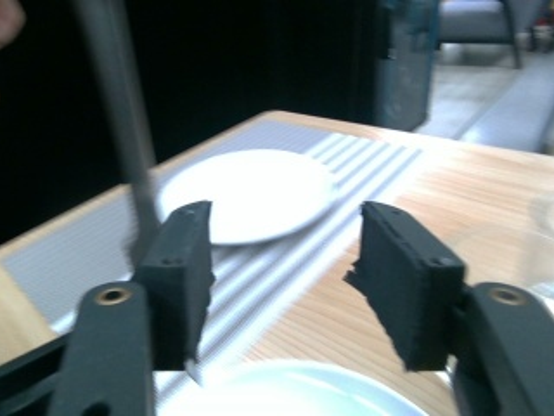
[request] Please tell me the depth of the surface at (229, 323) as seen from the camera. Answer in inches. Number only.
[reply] 11.6
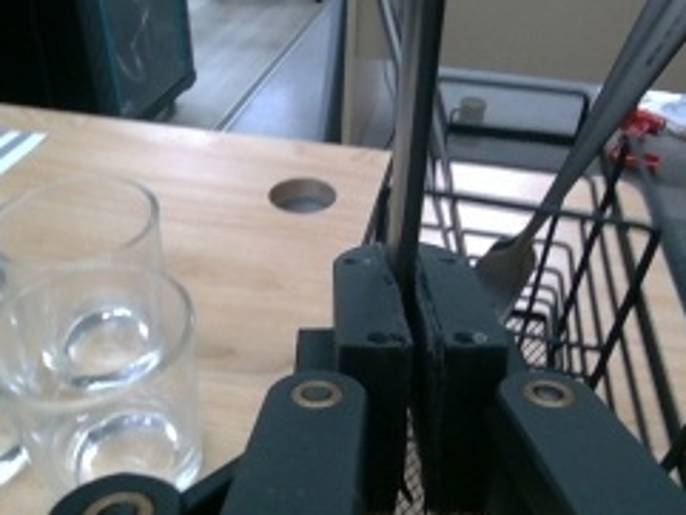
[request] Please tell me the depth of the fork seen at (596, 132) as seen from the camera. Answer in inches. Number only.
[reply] 9.4
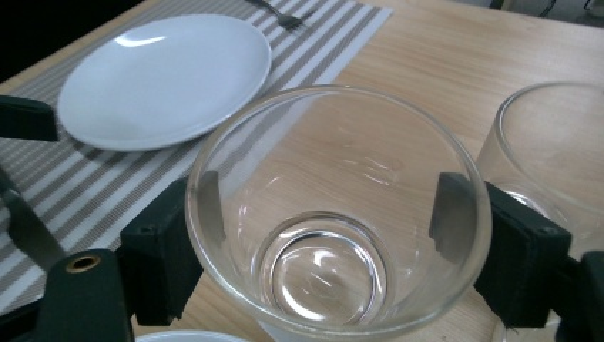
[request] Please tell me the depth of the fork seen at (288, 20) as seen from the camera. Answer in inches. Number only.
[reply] 14.2
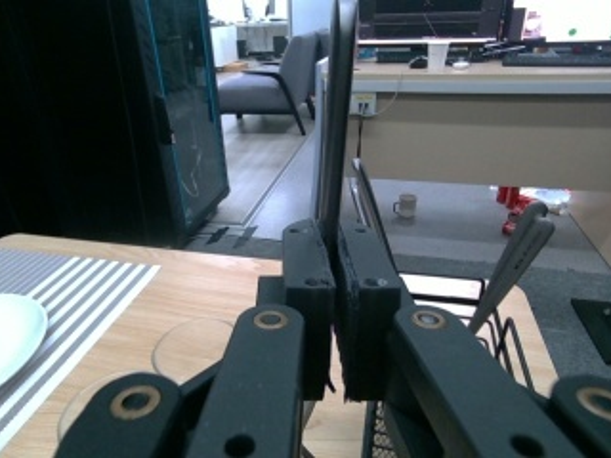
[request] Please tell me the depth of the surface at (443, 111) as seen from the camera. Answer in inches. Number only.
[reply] 59.7
